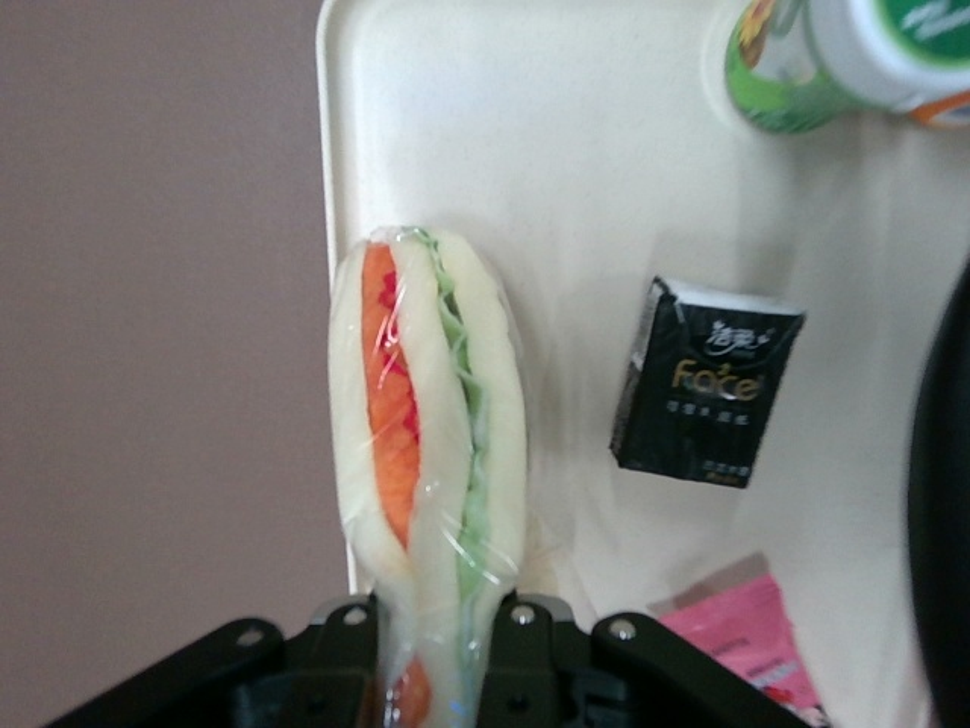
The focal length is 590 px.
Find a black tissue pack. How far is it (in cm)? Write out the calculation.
Location: (704, 382)
Endpoints: (682, 478), (728, 294)
Apparent size = sqrt((728 - 682)^2 + (478 - 294)^2) = 190 px
Actual size: about 7.0 cm
Depth = focal length * actual size / apparent size = 590 * 7.0 / 190 = 21.7 cm
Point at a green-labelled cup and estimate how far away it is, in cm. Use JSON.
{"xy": [825, 58], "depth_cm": 14.6}
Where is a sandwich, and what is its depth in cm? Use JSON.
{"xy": [431, 440], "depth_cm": 13.1}
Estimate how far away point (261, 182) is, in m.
0.226
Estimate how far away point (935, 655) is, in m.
0.257
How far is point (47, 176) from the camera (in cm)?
22.7
